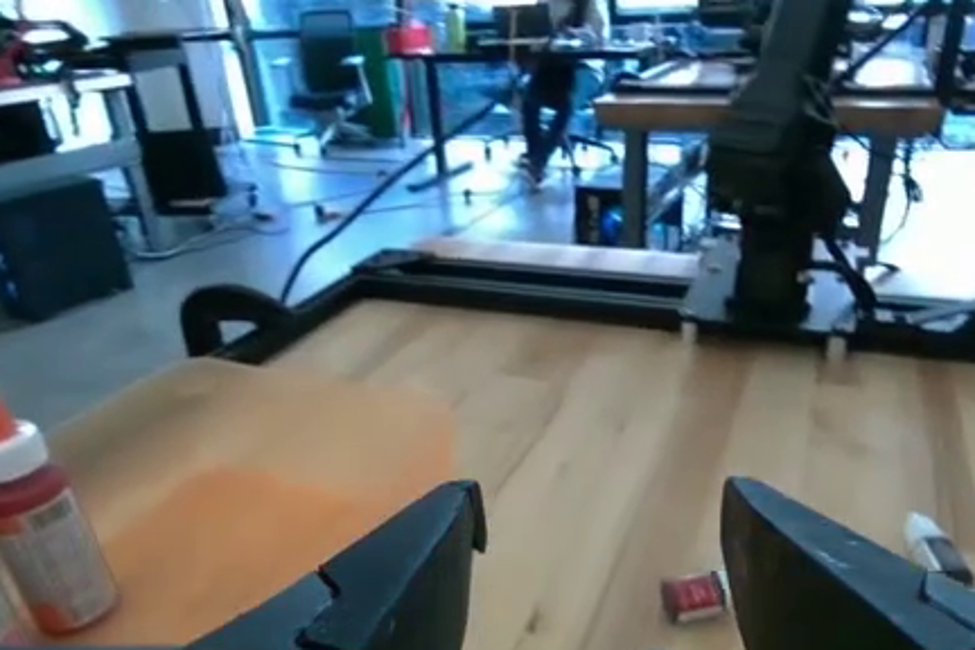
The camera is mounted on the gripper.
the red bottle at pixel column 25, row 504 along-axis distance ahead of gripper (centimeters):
16
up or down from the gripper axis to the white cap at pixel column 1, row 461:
down
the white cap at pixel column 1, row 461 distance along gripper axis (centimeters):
16
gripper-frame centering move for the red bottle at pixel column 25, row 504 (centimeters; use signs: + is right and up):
-22, -9
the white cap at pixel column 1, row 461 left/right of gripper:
left
